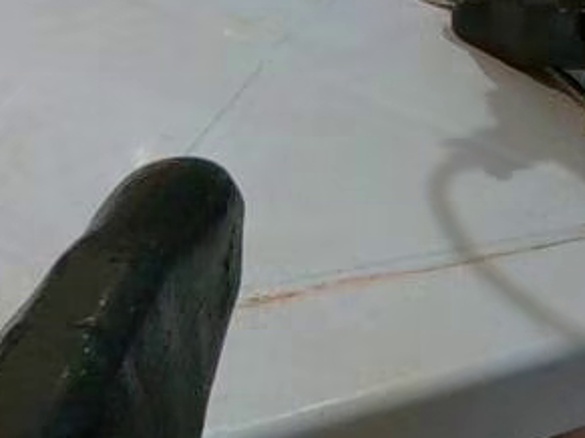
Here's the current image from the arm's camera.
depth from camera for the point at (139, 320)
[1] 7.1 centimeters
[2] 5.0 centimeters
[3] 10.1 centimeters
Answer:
[1]
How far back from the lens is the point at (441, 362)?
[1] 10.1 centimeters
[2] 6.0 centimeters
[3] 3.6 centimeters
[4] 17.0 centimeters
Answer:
[4]
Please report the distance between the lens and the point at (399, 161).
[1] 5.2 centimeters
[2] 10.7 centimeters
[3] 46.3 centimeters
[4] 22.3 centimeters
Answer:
[4]
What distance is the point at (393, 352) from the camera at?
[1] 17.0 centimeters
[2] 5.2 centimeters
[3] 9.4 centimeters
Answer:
[1]
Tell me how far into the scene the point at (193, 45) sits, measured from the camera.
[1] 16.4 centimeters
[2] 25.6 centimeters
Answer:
[2]
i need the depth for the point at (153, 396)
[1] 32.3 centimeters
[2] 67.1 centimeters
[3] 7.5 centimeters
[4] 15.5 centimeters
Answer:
[3]
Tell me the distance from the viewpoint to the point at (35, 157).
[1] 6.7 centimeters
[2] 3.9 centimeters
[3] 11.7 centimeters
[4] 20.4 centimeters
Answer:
[4]
